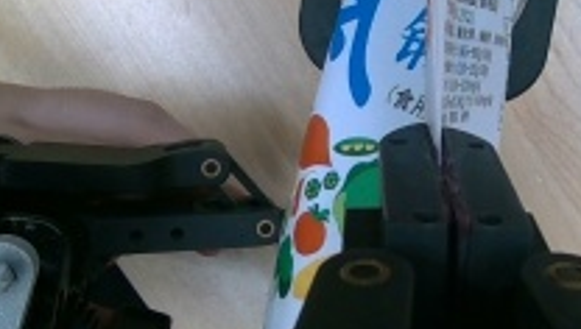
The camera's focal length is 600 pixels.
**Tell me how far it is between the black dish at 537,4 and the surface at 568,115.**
roughly 9.5 cm

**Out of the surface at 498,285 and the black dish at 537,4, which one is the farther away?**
the black dish at 537,4

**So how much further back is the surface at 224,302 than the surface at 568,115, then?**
roughly 3.7 cm

